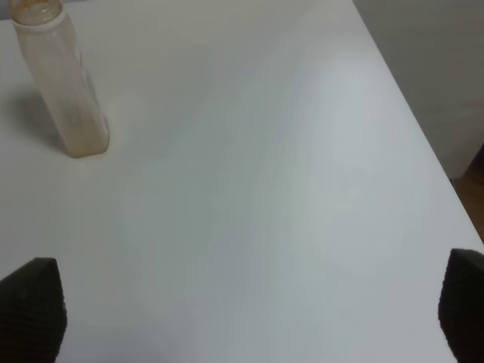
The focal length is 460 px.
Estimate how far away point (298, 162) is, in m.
0.465
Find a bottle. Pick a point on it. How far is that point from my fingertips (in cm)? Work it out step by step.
Where the fingertips would meet: at (253, 296), depth ≈ 12.0 cm
Bottle: at (65, 83), depth ≈ 39.8 cm
Forward = object depth - fingertip depth = 39.8 - 12.0 = 27.8 cm
Right of the fingertips ≈ -15.5 cm
Down from the fingertips ≈ -11.4 cm
Total distance = √(forward² + right² + down²) = √(27.8² + (-15.5)² + (-11.4)²) = 33.8 cm
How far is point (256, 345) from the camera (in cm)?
34.8
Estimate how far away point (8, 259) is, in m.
0.390
